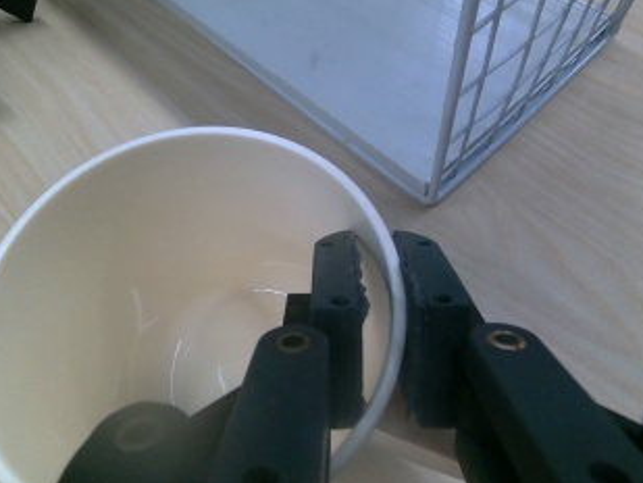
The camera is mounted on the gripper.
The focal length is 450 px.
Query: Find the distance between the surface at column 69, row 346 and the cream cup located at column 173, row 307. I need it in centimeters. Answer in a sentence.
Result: The direct distance between the surface at column 69, row 346 and the cream cup located at column 173, row 307 works out to 5.7 cm.
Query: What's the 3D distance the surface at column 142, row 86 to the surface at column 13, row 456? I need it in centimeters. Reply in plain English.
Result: Straight-line distance, the surface at column 142, row 86 to the surface at column 13, row 456: 23.5 cm.
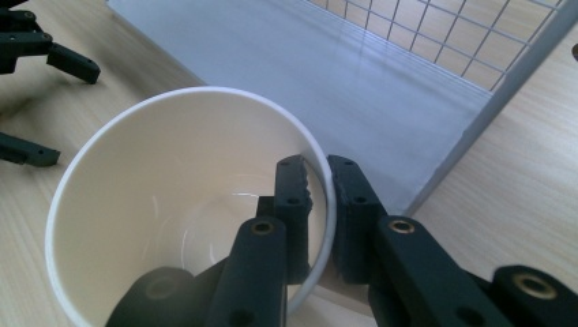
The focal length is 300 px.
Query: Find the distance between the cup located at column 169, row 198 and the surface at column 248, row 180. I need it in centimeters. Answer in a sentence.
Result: The direct distance between the cup located at column 169, row 198 and the surface at column 248, row 180 works out to 4.8 cm.
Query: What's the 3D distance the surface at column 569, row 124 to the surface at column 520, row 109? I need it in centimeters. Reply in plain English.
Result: Straight-line distance, the surface at column 569, row 124 to the surface at column 520, row 109: 3.6 cm.
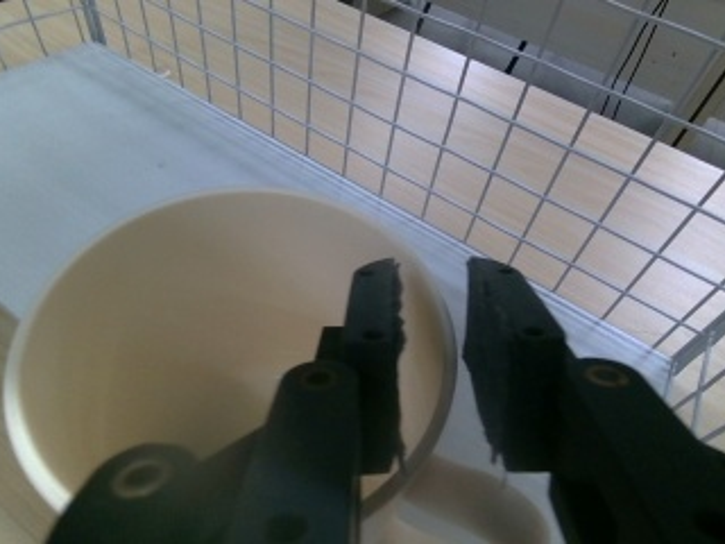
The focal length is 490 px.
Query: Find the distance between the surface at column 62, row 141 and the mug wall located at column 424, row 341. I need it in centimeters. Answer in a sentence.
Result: The direct distance between the surface at column 62, row 141 and the mug wall located at column 424, row 341 works out to 24.5 cm.
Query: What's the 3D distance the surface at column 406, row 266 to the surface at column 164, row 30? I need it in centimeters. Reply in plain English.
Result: Straight-line distance, the surface at column 406, row 266 to the surface at column 164, row 30: 34.9 cm.
